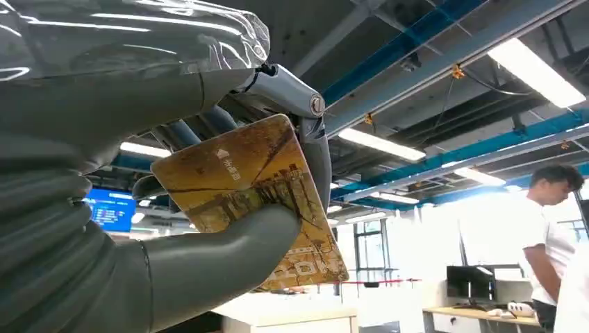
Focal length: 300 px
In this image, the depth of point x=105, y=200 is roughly 4.62 m.
